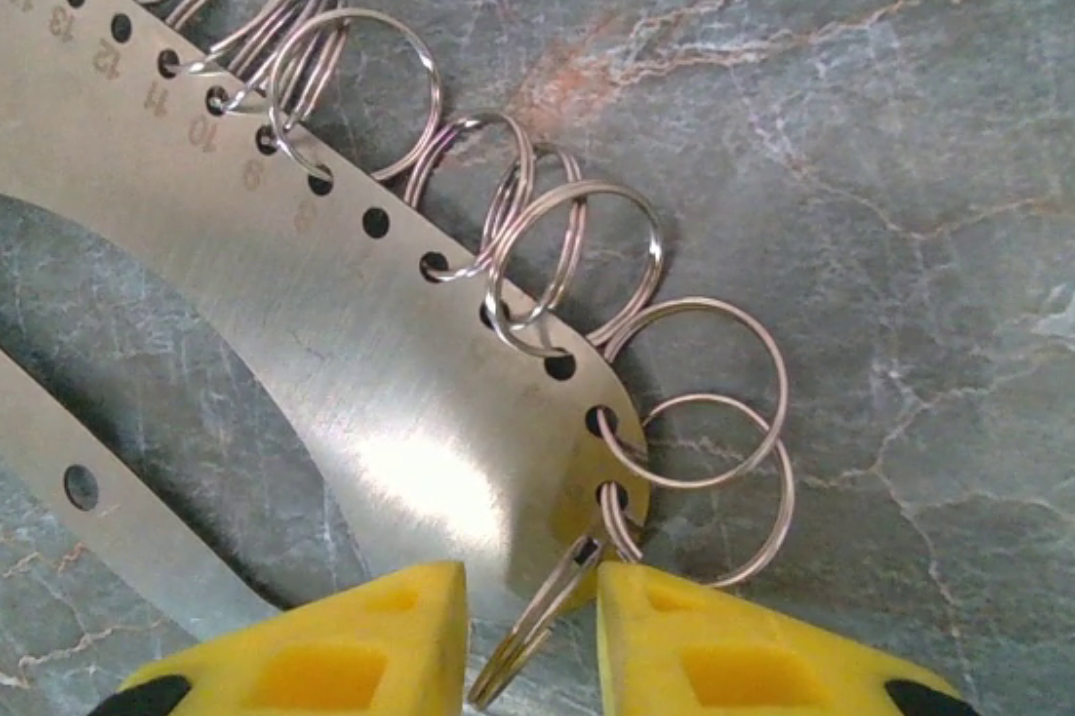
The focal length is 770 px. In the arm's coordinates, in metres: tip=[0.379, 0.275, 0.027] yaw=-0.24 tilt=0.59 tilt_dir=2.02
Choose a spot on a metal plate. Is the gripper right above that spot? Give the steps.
Metal plate: pixel (455, 453)
Spot straight below the gripper: (557, 578)
Gap right in the picture ≈ -0.014 m
Gap up in the picture ≈ 0.016 m
Picture right, in the arm's axes = (cos(yaw), sin(yaw)) = (cos(-0.24), sin(-0.24)) = (0.971, -0.238)
Picture up, in the arm's axes = (-sin(yaw), cos(yaw)) = (0.238, 0.971)
Move = gap right × picture right + gap up × picture up = -0.014 × (0.971, -0.238) + 0.016 × (0.238, 0.971) = (-0.010, 0.019) m
Goal = tip + move = (0.379, 0.275) + (-0.010, 0.019) = (0.369, 0.294) m
Distance to move = √((-0.010)² + 0.019²) = 0.021 m
Lined up (within 0.02 m)? 0.021 ≥ 0.02, so no
